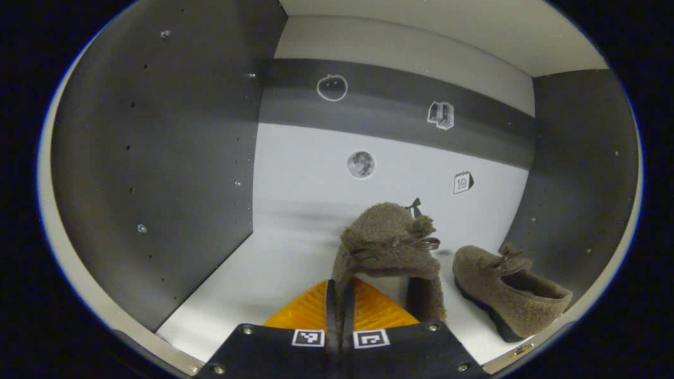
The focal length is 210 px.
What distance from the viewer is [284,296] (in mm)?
202

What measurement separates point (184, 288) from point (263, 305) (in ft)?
0.288

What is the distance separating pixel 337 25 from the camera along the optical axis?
0.748 ft

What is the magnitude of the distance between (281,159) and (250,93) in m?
0.120

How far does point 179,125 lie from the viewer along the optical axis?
0.117 metres

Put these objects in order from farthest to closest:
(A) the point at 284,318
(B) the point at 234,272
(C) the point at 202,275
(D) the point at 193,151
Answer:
(B) the point at 234,272 > (C) the point at 202,275 > (D) the point at 193,151 > (A) the point at 284,318

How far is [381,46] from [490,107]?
0.738 feet

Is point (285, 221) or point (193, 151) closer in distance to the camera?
point (193, 151)

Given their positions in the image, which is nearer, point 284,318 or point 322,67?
point 284,318

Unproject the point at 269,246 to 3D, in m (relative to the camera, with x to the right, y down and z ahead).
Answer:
(-0.108, 0.106, 0.303)

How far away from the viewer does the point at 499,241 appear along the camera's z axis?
1.062 feet

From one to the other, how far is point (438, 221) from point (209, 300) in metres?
0.357

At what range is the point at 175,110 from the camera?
0.107m

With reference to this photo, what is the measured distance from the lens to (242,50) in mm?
156

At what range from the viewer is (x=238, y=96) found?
193mm

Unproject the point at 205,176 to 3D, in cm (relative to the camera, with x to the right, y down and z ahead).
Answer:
(-13.3, -1.3, 17.4)

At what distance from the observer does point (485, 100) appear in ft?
0.835

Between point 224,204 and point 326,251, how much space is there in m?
0.184

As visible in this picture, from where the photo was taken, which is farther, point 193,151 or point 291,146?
point 291,146

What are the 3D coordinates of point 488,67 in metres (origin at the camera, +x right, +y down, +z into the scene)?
(0.289, -0.253, 0.233)

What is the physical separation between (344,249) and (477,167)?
0.291 m

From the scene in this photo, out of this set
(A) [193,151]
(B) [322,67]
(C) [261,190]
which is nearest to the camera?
(A) [193,151]

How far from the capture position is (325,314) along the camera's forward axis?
8.9 centimetres
